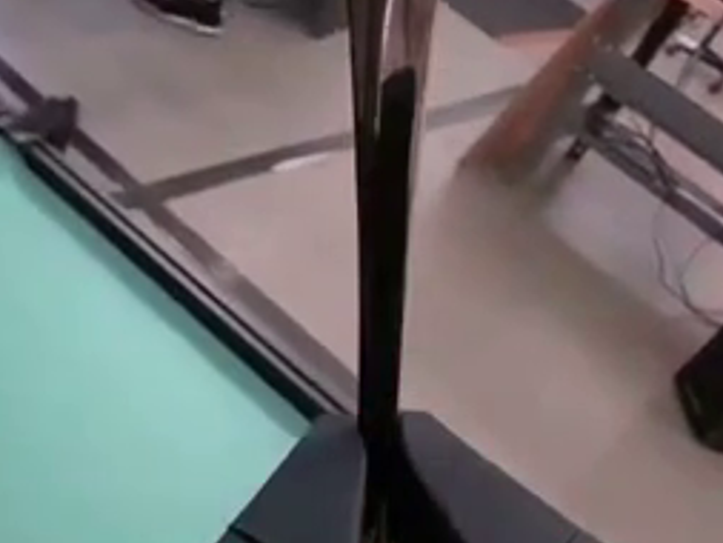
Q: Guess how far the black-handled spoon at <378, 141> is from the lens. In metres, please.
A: around 0.10 metres
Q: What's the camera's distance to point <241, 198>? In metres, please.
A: around 2.43 metres
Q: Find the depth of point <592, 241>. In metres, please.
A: around 3.24 metres
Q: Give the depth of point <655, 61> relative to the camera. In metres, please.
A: around 3.16 metres
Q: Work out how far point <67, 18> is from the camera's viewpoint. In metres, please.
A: around 2.78 metres
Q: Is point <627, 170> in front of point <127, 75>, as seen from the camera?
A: no
